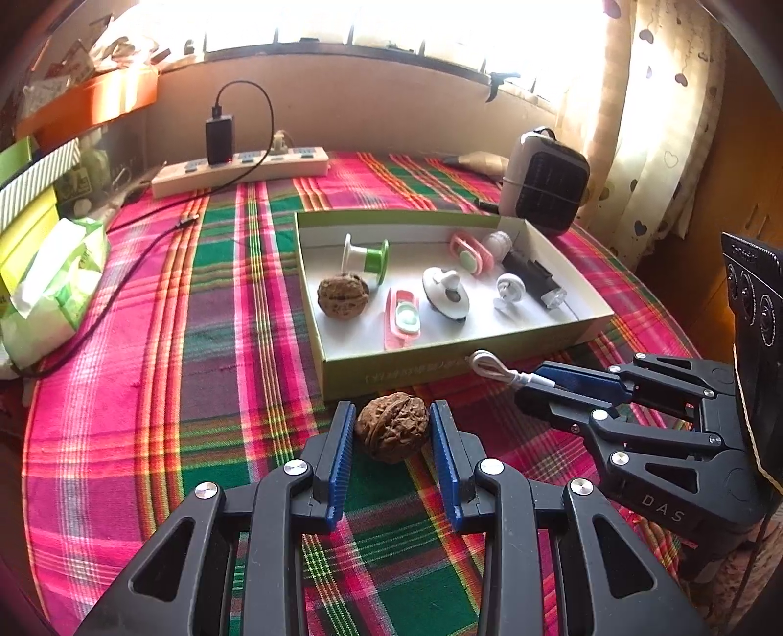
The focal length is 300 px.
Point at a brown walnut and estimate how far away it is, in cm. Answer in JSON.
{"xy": [393, 427], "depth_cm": 10.4}
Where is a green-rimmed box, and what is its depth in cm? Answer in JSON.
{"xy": [440, 370], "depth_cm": 16.5}
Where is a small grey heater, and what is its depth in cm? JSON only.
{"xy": [545, 184], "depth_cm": 30.7}
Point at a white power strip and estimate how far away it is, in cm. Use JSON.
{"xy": [237, 168], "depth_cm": 31.2}
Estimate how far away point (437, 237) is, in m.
0.272
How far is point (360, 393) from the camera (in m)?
0.157
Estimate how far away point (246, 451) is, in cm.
12.7
